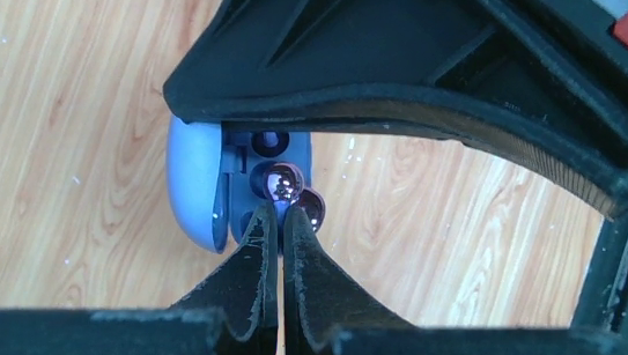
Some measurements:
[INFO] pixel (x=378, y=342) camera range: 3.4 centimeters
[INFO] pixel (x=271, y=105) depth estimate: 12.5 centimeters
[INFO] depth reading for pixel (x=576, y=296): 41.4 centimeters
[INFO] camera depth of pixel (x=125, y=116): 38.7 centimeters
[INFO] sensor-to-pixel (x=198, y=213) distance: 14.7 centimeters
